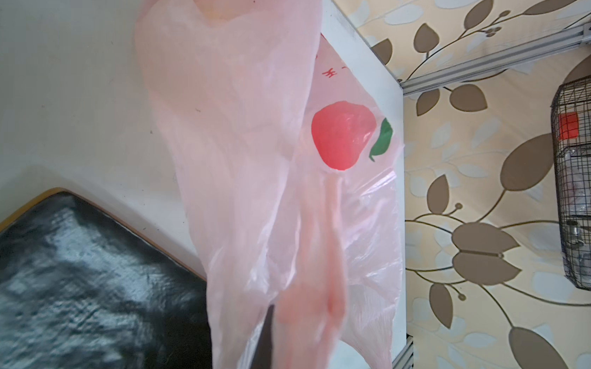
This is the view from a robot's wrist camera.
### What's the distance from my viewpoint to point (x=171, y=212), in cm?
Somewhere near 20.5 cm.

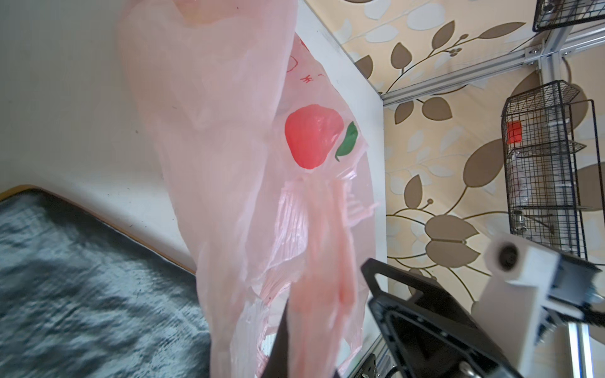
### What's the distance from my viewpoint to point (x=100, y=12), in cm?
Somewhere near 16.9 cm.

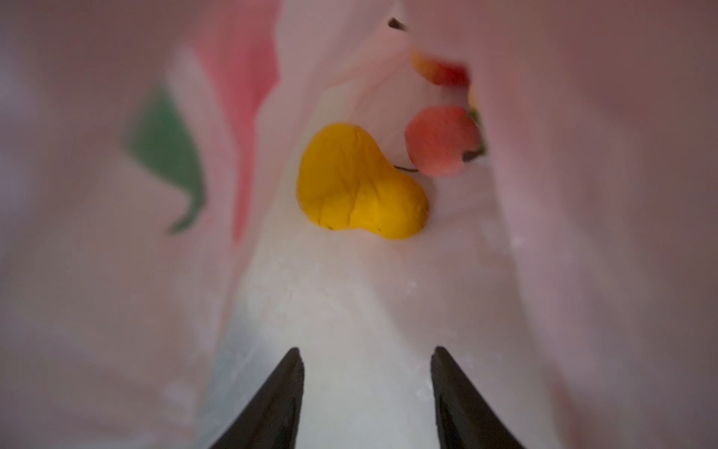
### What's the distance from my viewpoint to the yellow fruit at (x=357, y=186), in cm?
Somewhere near 14.8 cm.

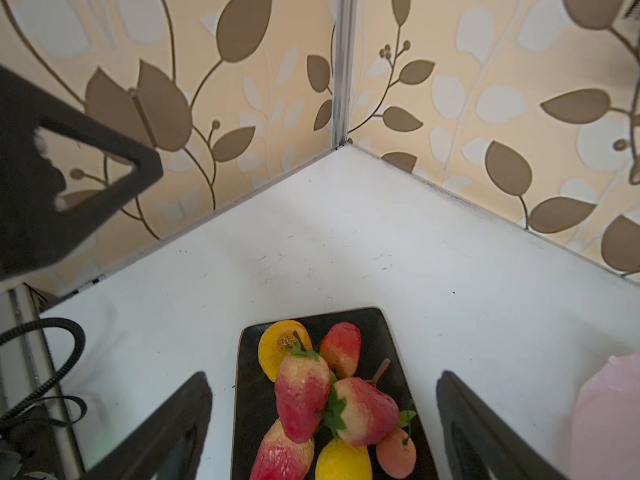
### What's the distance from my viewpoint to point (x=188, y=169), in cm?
Somewhere near 53.4 cm.

